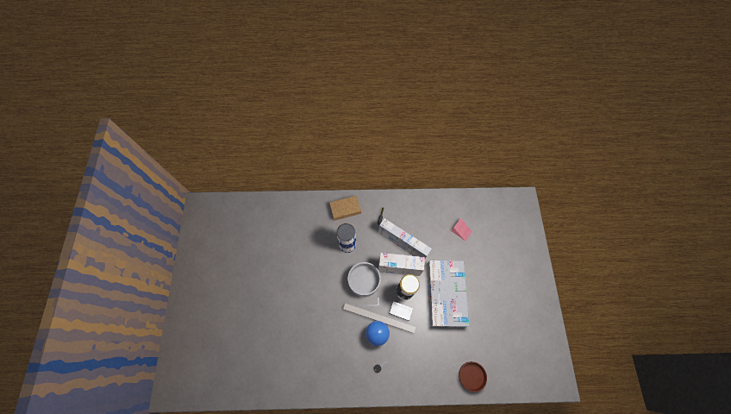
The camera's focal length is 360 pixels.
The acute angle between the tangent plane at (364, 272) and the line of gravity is 90 deg.
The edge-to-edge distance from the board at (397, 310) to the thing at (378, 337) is 1.4 inches.
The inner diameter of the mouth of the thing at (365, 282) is 3.5 inches.
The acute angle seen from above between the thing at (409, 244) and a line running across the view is 34 deg.
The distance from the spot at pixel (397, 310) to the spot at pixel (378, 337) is 4.4 inches.
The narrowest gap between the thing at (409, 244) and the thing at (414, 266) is 0.4 inches.
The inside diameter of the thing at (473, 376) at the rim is 2.7 inches.
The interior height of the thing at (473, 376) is 0.6 inches.
